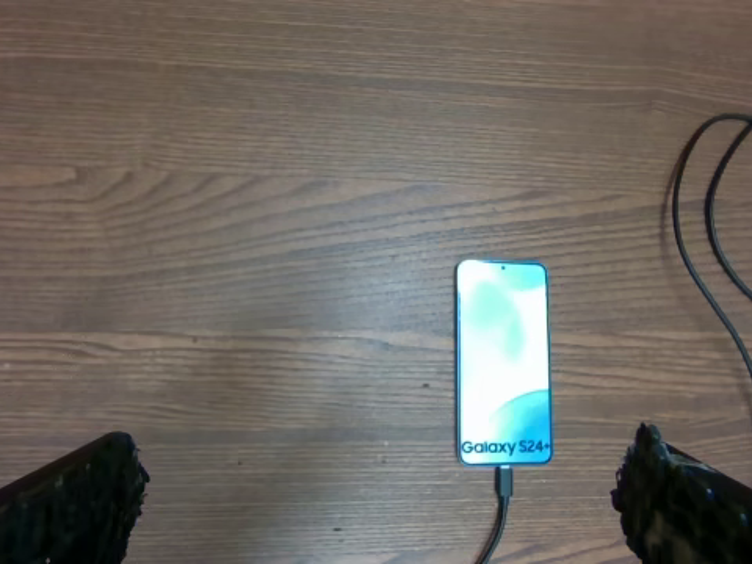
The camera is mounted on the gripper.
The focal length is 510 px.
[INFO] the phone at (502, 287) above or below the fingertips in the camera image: Above.
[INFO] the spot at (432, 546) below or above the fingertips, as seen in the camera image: Below.
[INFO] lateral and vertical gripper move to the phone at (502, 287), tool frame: Right by 3.5 in / down by 4.4 in.
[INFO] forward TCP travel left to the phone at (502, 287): 11.6 in.
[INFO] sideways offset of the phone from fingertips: Right by 3.5 in.
